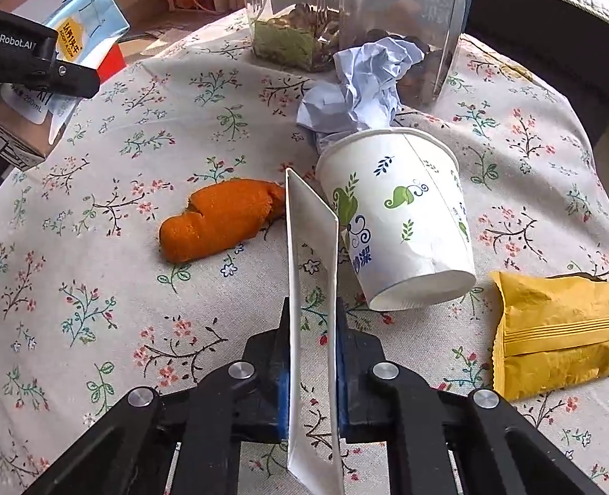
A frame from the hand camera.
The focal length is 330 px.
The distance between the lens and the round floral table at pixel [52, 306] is 174 mm.
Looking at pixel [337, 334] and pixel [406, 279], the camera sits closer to pixel [337, 334].
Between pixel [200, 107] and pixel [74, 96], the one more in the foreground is pixel [74, 96].
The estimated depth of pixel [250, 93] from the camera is 253 mm.
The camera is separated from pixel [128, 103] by 267 mm.
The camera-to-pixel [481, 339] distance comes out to 157 mm.
